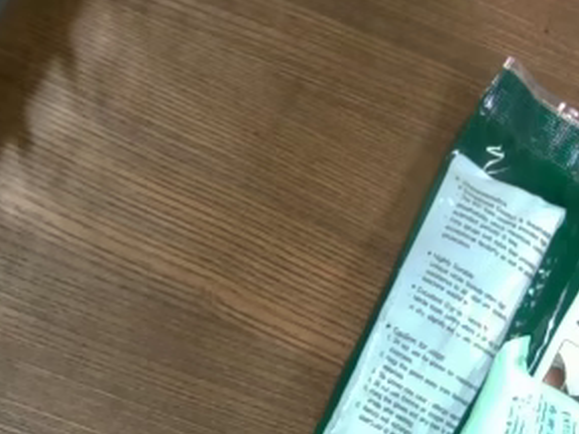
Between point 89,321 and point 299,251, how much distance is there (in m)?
0.087

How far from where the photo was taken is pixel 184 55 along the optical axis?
0.271 meters

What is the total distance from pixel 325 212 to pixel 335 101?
47 millimetres

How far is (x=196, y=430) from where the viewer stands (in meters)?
0.249

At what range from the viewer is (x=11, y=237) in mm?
250

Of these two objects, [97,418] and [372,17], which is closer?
[97,418]

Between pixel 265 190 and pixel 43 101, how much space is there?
0.095 m

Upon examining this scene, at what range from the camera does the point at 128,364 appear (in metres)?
0.249

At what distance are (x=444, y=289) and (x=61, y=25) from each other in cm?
18.6

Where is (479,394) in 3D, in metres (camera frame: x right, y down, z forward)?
(0.074, 0.070, 0.254)

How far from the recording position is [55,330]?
247 mm

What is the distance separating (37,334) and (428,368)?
151mm

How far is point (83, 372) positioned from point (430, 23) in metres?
0.206

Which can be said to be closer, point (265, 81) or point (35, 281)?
point (35, 281)

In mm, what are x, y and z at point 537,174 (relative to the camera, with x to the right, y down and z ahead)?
(103, -17, 276)

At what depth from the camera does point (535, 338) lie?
0.262 meters

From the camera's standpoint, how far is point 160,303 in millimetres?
254

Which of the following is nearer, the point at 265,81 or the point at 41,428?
the point at 41,428

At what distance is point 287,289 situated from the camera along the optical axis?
263 millimetres

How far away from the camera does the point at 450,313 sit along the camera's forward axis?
10.12 inches

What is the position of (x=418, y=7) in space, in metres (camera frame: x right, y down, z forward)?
(0.056, -0.091, 0.291)
